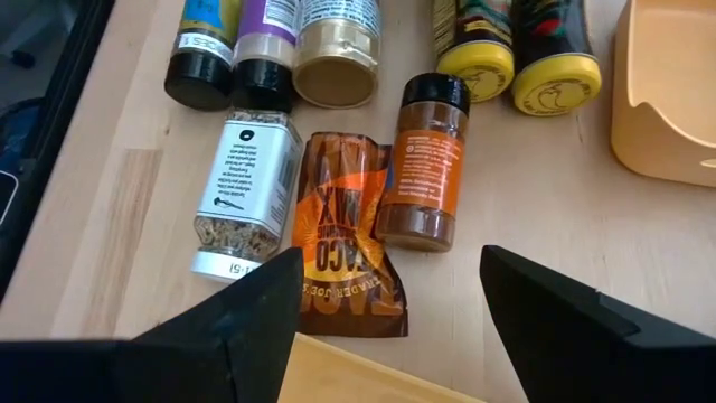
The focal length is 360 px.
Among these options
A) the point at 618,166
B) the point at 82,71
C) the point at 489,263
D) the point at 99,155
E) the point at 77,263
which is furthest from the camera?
the point at 82,71

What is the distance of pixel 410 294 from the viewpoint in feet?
0.74

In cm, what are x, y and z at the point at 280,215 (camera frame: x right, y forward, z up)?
(-4.9, 22.9, -0.9)

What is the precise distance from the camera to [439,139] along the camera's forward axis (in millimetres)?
211

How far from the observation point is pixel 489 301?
0.331ft

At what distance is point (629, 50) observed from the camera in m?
0.23

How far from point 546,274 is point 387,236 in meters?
0.13

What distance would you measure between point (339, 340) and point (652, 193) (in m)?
0.22

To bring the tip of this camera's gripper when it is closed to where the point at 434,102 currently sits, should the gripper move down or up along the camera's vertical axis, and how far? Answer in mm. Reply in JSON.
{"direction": "up", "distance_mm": 78}

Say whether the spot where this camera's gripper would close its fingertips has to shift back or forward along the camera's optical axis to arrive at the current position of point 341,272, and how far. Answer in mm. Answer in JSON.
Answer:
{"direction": "forward", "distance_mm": 105}

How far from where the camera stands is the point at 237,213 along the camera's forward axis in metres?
0.21

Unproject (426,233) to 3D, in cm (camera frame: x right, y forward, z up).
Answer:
(3.8, 19.8, -1.7)

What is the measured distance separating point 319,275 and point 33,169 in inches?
9.75

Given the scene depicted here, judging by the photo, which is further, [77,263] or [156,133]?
[156,133]

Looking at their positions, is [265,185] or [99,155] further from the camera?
[99,155]

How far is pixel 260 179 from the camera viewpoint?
21.5 centimetres

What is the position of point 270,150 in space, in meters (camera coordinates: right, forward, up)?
(-0.054, 0.222, 0.031)

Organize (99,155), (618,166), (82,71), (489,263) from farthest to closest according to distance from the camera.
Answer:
(82,71) > (99,155) > (618,166) > (489,263)

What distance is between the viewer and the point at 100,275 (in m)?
0.25

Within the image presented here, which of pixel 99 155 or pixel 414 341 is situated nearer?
pixel 414 341

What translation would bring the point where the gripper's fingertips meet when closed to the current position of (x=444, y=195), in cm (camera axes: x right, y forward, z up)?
(3.8, 9.5, 2.2)

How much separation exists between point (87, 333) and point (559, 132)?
347 millimetres

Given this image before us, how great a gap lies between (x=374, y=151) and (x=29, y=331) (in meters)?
0.26

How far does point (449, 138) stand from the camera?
211mm

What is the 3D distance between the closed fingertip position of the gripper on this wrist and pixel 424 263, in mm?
127

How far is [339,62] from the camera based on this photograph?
23.3cm

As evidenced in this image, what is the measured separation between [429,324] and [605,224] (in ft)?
0.42
